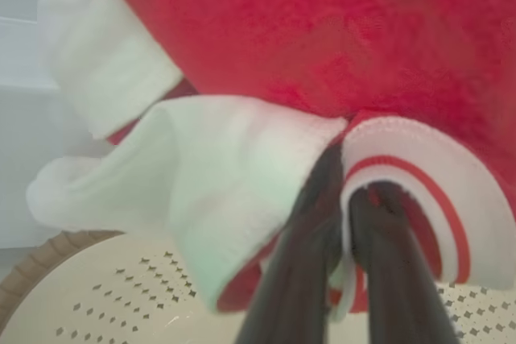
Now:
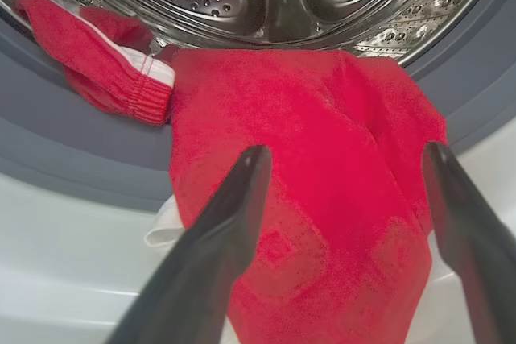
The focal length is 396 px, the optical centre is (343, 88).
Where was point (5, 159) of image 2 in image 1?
out of view
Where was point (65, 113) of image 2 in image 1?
out of view
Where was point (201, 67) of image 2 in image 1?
out of view
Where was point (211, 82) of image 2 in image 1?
out of view
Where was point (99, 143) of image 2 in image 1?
out of view
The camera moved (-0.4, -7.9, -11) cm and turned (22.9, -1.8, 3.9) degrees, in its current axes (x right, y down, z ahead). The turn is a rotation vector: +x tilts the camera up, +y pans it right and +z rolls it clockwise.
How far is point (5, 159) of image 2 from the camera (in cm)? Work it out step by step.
In image 1: out of view, so can't triangulate
Depth: about 16.6 cm
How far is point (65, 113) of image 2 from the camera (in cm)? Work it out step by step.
In image 1: out of view, so can't triangulate
Depth: about 20.2 cm
